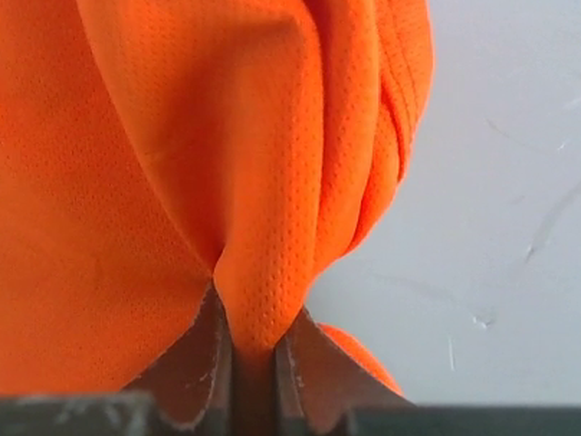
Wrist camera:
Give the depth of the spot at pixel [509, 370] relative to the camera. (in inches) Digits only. 18.1
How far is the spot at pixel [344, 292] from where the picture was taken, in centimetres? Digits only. 51.1
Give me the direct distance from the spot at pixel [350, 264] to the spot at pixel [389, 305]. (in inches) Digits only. 2.0
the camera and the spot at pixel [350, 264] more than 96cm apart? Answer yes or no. No
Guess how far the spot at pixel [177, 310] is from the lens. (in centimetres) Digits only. 14.8
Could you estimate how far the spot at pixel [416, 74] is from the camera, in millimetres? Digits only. 142
